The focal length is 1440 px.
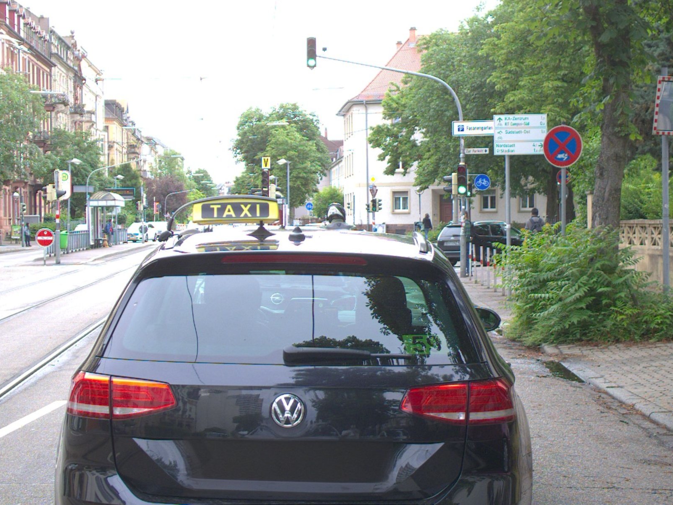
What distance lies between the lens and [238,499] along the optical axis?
15.5 feet

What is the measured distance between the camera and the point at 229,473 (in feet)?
15.4

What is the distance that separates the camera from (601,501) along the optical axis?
8143mm

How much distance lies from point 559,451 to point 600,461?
1.48ft

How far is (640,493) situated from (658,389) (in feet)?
17.7

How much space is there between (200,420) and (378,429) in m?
0.58

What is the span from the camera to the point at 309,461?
4.57 m

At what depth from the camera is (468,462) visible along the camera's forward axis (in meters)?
4.74

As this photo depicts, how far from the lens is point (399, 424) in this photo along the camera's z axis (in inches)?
186

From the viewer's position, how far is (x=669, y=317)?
17.8m

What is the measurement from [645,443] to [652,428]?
2.91 ft

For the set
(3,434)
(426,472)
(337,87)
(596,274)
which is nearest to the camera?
(426,472)

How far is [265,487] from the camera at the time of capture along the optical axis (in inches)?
184

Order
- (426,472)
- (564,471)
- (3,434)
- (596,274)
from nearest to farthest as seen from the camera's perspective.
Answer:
(426,472) → (564,471) → (3,434) → (596,274)

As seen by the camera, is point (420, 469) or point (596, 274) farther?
point (596, 274)

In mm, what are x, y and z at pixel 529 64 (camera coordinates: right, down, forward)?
(6256, -6036, 46764)

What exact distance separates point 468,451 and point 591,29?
1418 centimetres

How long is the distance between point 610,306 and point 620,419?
6797 mm

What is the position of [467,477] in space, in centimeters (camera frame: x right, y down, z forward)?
(43, 73, 471)

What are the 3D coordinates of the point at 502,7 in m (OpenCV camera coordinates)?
(6.66, -9.77, 57.93)

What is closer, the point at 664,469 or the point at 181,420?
the point at 181,420

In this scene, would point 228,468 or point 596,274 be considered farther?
point 596,274

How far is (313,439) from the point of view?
469cm
